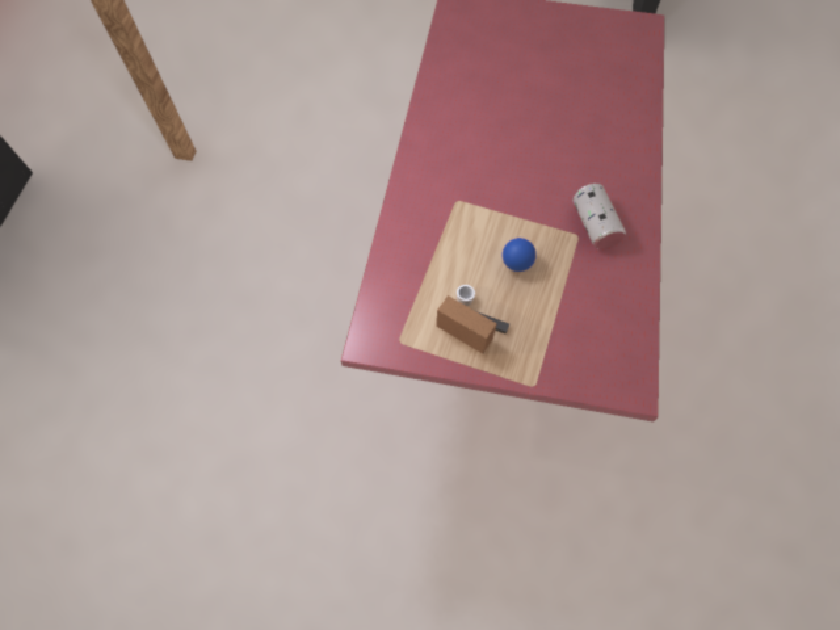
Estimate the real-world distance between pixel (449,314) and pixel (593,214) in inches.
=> 14.6
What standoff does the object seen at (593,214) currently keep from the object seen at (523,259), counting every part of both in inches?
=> 4.8
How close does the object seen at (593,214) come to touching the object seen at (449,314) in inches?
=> 11.3
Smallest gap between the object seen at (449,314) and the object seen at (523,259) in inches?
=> 5.4
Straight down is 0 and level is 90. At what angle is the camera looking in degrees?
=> 26
